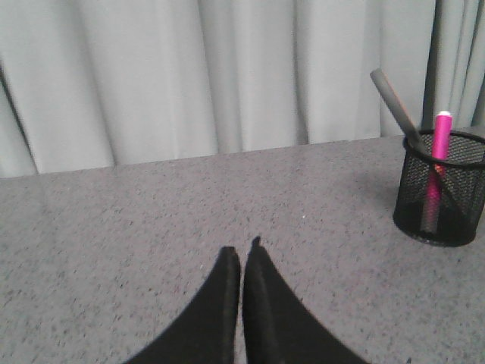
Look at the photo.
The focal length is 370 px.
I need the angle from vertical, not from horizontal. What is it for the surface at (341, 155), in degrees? 90
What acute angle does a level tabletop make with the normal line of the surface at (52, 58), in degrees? 0
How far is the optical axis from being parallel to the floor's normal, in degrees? 61
